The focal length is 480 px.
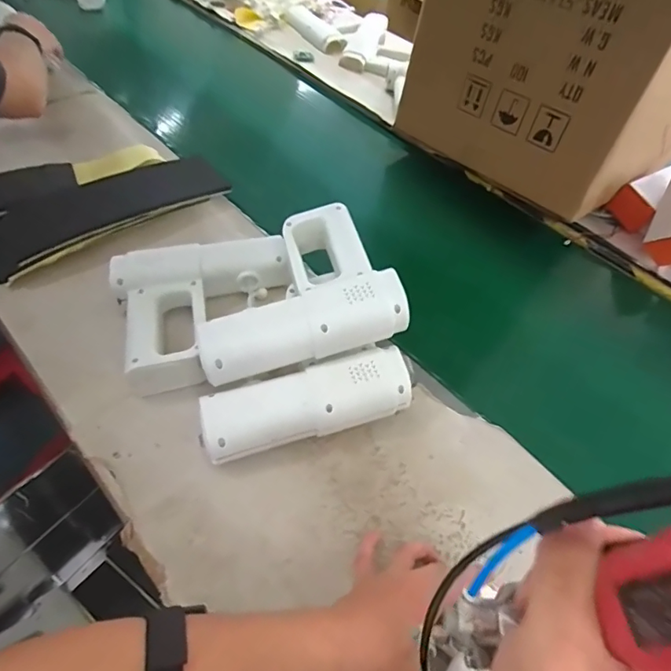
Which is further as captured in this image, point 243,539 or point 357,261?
point 357,261

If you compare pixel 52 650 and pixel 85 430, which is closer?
pixel 52 650

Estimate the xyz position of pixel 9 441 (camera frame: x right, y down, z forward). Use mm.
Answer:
(-914, 299, 1339)

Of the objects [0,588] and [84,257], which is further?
[0,588]

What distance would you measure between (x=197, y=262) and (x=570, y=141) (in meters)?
0.543

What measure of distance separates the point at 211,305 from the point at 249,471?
23.5 centimetres

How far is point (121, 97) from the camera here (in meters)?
2.332

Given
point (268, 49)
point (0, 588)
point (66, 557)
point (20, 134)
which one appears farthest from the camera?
point (268, 49)

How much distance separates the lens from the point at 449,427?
516mm

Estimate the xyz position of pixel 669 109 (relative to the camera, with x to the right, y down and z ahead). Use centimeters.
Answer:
(49.4, -33.3, 70.4)

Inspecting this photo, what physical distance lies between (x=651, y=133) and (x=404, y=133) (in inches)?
15.67

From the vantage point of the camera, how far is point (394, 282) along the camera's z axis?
491 millimetres

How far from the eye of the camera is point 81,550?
105.4 centimetres

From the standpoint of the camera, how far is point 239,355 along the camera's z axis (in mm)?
447

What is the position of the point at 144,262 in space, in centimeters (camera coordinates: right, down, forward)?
(-22.3, -8.5, 55.8)

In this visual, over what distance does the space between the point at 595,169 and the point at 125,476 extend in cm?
71.0

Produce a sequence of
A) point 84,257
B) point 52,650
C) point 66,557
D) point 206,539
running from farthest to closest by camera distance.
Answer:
point 66,557 → point 84,257 → point 206,539 → point 52,650

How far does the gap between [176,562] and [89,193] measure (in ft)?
1.755

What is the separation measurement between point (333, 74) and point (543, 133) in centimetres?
60.9

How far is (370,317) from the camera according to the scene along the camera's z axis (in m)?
0.474

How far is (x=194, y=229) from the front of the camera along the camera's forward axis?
2.324 ft

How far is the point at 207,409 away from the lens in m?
0.450

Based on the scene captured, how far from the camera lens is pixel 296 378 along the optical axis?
0.462 m
